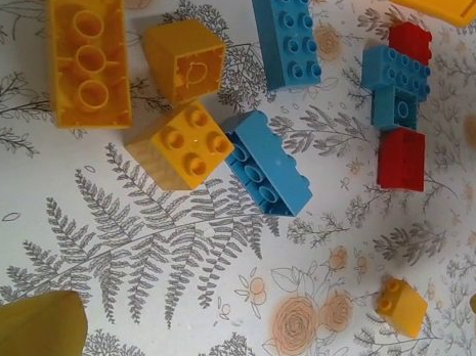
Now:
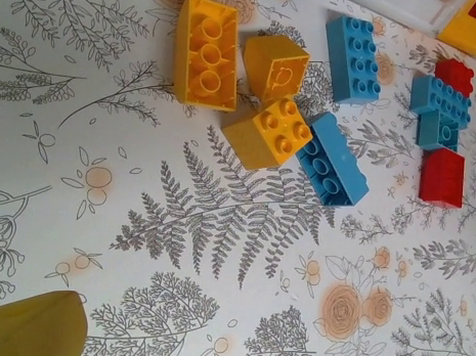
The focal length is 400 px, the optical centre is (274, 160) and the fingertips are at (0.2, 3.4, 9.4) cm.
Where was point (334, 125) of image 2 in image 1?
[264, 125]
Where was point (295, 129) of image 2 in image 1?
[209, 142]
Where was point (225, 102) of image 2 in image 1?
[119, 117]
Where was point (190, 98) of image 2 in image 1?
[67, 121]
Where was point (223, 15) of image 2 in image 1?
[105, 4]
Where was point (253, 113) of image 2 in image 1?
[159, 124]
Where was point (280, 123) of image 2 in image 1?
[188, 138]
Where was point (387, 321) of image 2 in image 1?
[348, 324]
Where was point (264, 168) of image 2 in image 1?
[179, 189]
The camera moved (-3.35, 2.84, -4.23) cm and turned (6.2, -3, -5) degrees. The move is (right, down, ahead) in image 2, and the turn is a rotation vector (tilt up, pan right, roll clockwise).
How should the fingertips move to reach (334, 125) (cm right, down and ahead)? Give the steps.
Match in image 1: (264, 125)
Lens distortion: small
Corrected for the turn = (264, 125) rotated by (-6.2, 3, 5) degrees = (286, 169)
Parallax in x = 286 - 334 = -48 px
Pixels from centre = 286 - 274 = 12 px
Depth = (focal length × move right - pixels from centre × move ahead) / parallax = (400 × (-3.35) - 12 × (-4.23)) / (-48) = (-1340 - (-50.76)) / (-48) = -1289.24 / (-48) = 26.9 cm
Right of the camera = (x - centre x) × depth / focal length = (334 - 274) × 26.9 / 400 = 4.0 cm
Down from the camera = (y - centre y) × depth / focal length = (125 - 160) × 26.9 / 400 = -2.4 cm
Offset = (right, down, depth) - fingertips = (4.0, -2.4, 26.9) - (0.2, 3.4, 9.4) = (3.8, -5.8, 17.5) cm
Is that point where the fingertips would close? no
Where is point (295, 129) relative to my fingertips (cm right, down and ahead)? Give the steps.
Match in image 1: (209, 142)
Lens distortion: small
Corrected for the turn = (209, 142) rotated by (-6.2, 3, 5) degrees = (230, 181)
Parallax in x = 230 - 295 = -65 px
Pixels from centre = 230 - 274 = -44 px
Depth = (focal length × move right - pixels from centre × move ahead) / parallax = (400 × (-3.35) - (-44) × (-4.23)) / (-65) = (-1340 - 186.12) / (-65) = -1526.12 / (-65) = 23.5 cm
Right of the camera = (x - centre x) × depth / focal length = (295 - 274) × 23.5 / 400 = 1.2 cm
Down from the camera = (y - centre y) × depth / focal length = (129 - 160) × 23.5 / 400 = -1.8 cm
Offset = (right, down, depth) - fingertips = (1.2, -1.8, 23.5) - (0.2, 3.4, 9.4) = (1.0, -5.2, 14.1) cm
Is that point where the fingertips would close? no
